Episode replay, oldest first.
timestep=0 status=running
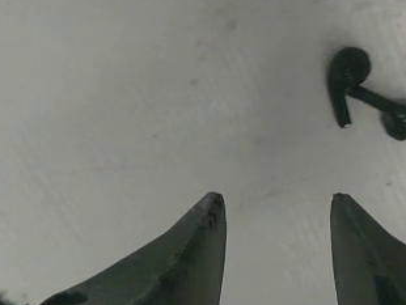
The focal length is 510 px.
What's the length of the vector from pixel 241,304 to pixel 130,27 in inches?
roughly 5.3 inches

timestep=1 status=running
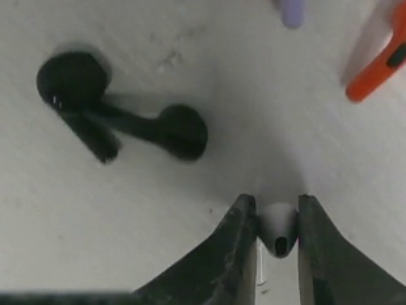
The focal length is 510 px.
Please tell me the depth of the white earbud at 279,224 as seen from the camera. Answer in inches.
roughly 5.4 inches

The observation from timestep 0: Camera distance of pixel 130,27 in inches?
roughly 8.5 inches

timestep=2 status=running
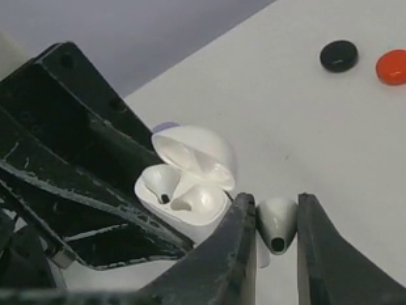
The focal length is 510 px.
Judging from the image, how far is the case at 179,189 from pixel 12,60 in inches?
roughly 4.7 inches

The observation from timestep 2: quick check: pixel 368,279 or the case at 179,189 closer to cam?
pixel 368,279

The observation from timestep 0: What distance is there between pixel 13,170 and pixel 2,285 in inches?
roughly 2.4 inches

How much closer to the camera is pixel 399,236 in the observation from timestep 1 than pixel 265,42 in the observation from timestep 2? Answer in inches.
22.7 inches

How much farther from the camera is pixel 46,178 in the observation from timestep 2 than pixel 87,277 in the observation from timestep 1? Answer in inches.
2.6 inches

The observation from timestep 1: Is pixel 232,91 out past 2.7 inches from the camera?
yep

